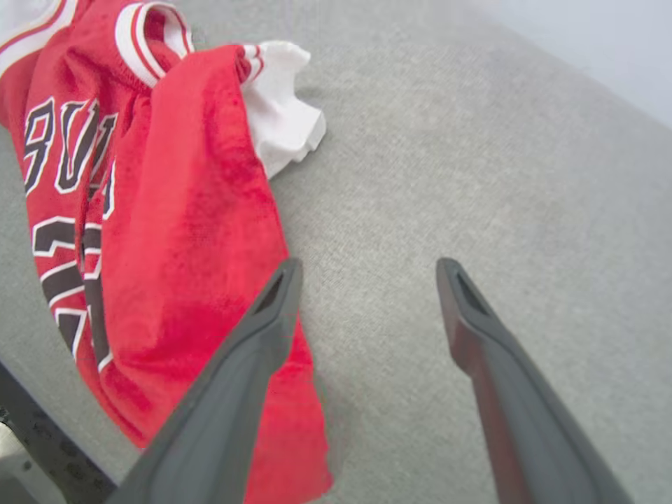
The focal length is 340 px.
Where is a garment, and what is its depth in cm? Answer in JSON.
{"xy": [155, 211], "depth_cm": 16.3}
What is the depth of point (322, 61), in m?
0.285
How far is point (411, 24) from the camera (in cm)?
32.3
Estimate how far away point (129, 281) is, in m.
0.159
